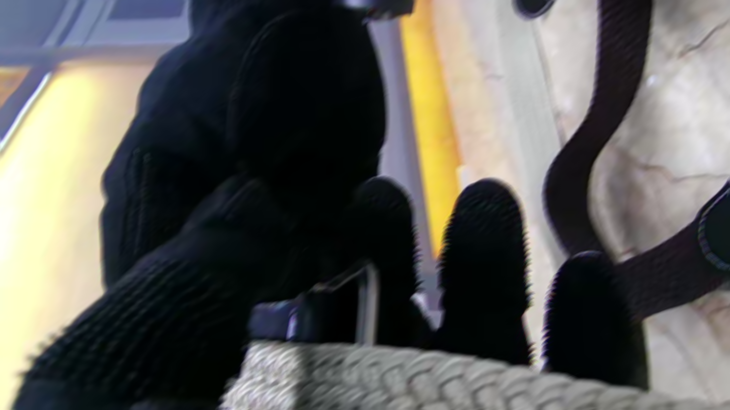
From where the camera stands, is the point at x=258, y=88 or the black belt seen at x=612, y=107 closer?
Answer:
The point at x=258, y=88.
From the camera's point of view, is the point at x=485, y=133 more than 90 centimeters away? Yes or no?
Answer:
No.
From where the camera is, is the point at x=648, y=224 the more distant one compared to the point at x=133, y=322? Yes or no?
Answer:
Yes.
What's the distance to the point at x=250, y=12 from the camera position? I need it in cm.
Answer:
About 12.8 centimeters.
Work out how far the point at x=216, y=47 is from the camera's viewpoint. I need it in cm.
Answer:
About 12.5 centimeters.
